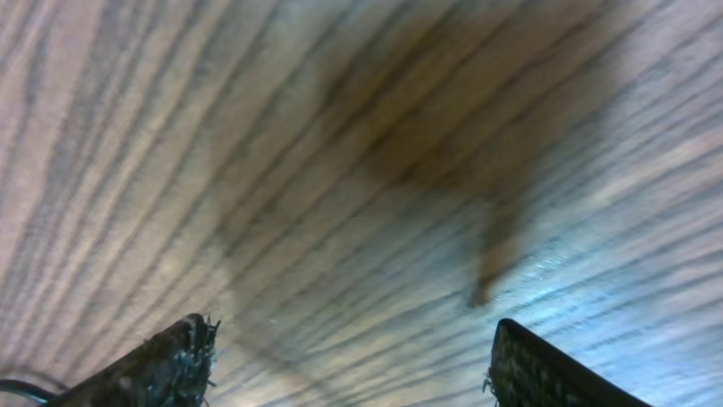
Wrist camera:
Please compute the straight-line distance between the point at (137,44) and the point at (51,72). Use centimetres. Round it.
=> I'd say 3 centimetres.
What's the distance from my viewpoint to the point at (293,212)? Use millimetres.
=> Roughly 104 millimetres from the viewpoint.
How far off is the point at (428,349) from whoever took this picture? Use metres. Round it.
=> 0.12 metres from the camera.
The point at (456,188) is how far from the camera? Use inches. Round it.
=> About 4 inches.
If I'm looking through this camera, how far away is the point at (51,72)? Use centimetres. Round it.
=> Looks like 10 centimetres.
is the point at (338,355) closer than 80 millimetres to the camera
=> Nope.
